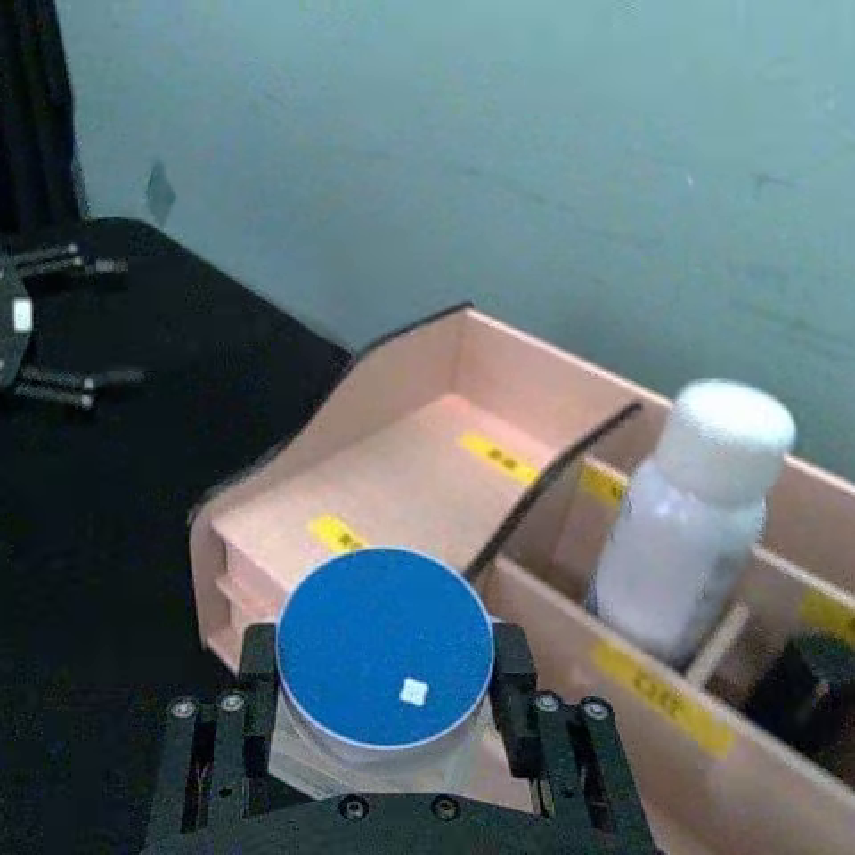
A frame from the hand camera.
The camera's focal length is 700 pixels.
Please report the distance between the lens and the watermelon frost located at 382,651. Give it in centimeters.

Roughly 14.8 centimeters

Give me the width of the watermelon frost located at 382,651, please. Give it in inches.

Roughly 1.8 inches

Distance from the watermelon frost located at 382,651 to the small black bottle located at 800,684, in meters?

Roughly 0.165 meters

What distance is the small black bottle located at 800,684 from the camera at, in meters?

Roughly 0.227 meters

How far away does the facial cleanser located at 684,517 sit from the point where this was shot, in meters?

Roughly 0.224 meters

